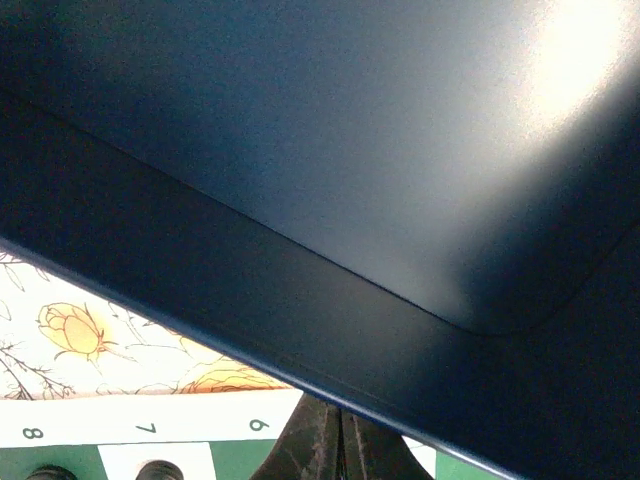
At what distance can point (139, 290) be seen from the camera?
7.6cm

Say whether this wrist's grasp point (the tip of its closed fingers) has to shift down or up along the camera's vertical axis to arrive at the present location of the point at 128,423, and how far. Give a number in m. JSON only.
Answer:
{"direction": "down", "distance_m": 0.025}

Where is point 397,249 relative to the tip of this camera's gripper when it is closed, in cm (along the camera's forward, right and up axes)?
(2.2, 1.7, 3.2)

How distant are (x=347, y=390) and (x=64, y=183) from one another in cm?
7.0

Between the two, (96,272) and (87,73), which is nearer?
(96,272)

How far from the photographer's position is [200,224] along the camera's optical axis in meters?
0.10

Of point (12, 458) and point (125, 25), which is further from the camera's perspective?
point (12, 458)

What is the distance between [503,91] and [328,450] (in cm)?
8.8

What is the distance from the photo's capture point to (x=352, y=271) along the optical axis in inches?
4.71

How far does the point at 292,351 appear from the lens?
3.24 inches

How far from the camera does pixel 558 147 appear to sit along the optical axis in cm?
10.6

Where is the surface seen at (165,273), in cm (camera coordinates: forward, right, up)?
(8.3, -2.9, -0.6)

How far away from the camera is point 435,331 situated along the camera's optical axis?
0.380 feet

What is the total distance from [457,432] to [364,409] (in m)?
0.03

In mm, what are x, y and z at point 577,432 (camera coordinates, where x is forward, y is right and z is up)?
(97, 59, -44)

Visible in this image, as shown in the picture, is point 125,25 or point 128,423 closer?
point 125,25

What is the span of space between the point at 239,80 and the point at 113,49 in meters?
0.03

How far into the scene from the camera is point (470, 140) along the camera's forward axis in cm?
10.6

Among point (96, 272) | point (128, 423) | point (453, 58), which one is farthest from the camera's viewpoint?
point (128, 423)

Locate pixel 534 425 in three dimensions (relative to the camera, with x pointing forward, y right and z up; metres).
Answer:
(0.101, 0.051, -0.044)

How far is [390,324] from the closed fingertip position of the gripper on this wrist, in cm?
2.3

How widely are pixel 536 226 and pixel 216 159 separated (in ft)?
0.28

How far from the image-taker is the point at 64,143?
0.10 m

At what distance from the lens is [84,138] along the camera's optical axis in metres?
0.11

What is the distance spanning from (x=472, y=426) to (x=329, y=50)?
0.09 m

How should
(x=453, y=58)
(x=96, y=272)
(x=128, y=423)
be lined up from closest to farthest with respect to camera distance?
(x=96, y=272) → (x=453, y=58) → (x=128, y=423)

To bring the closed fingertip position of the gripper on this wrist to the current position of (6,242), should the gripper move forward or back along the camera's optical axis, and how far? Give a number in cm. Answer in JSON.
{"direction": "back", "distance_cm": 2.5}
